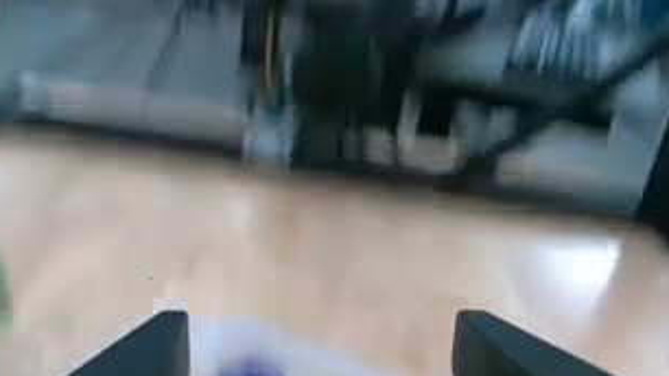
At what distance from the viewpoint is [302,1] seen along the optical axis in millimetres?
577

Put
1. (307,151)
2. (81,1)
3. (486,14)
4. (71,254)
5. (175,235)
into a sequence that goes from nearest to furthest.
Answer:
1. (71,254)
2. (175,235)
3. (307,151)
4. (486,14)
5. (81,1)

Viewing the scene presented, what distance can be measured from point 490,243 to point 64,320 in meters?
0.406

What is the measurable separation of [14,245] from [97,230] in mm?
70

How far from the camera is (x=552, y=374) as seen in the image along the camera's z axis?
83 millimetres

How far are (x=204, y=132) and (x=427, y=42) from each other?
562 millimetres

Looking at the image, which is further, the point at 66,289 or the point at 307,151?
the point at 307,151

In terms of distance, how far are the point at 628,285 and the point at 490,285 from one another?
0.467 ft

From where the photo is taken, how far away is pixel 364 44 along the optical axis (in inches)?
28.27

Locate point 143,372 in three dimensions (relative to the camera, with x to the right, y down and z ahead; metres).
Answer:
(-0.022, 0.021, 0.079)

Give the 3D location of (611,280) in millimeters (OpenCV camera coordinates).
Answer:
(247, 85, 661)

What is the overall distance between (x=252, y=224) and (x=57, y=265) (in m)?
0.184

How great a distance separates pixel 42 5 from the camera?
198.37 inches

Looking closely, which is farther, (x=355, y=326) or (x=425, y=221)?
(x=425, y=221)

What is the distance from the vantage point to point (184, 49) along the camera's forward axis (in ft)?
13.072

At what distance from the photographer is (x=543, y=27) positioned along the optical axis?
4.580 ft

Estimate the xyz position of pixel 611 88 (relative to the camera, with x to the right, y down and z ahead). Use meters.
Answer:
(0.278, -0.100, 0.755)

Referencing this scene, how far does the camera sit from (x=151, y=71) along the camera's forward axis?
4028 mm

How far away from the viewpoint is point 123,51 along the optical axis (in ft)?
14.150

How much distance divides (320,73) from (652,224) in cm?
39.2

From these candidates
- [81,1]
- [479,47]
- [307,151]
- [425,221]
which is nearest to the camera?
[425,221]

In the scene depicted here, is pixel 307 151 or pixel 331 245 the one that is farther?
pixel 307 151

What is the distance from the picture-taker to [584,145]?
39.59 inches
